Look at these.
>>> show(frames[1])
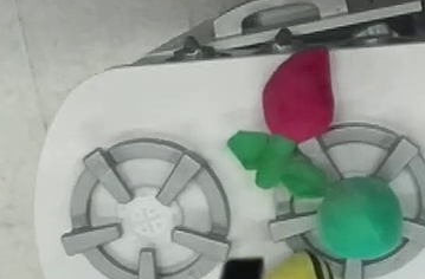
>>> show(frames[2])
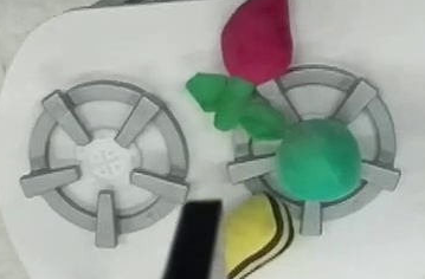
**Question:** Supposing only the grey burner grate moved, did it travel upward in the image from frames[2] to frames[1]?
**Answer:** No

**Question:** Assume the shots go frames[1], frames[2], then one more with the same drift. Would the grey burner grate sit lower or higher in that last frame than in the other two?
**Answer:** Higher

